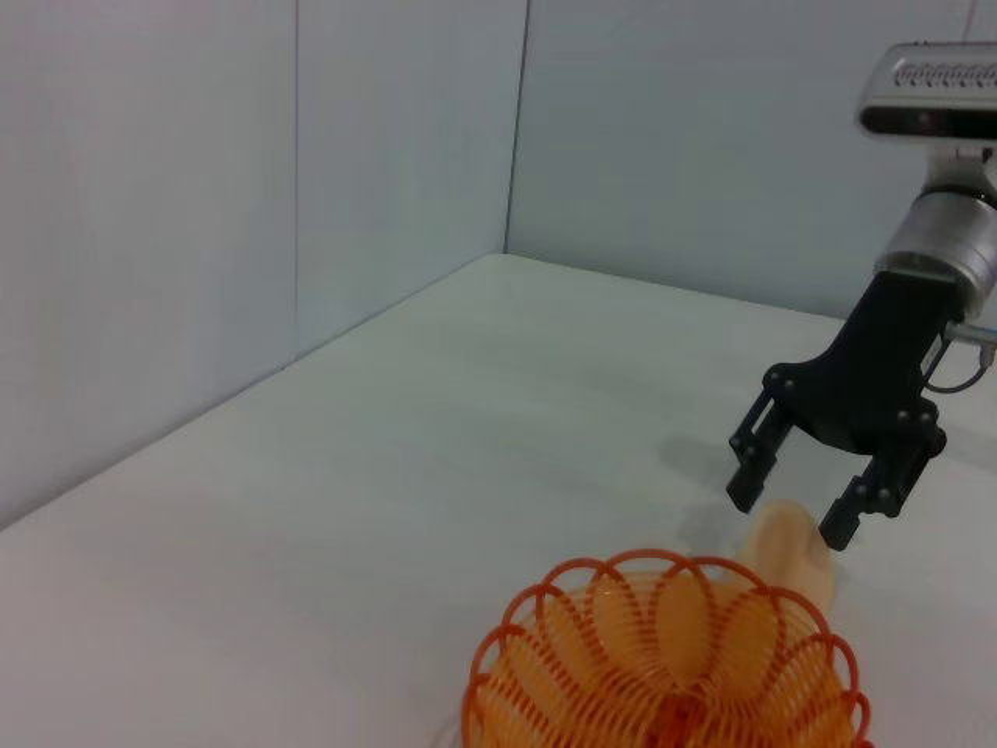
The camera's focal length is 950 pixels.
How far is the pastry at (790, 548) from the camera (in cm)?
50.6
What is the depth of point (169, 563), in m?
0.487
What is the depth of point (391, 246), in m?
0.833
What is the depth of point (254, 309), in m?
0.668
